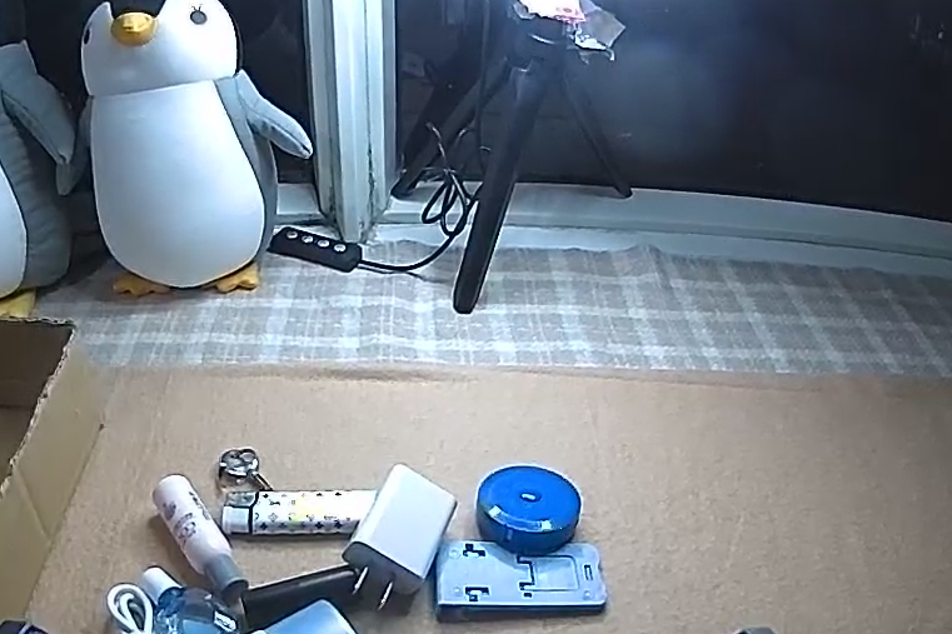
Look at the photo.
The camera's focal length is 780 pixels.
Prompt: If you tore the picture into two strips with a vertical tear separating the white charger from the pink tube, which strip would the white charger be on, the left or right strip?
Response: right

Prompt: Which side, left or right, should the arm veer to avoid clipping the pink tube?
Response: right

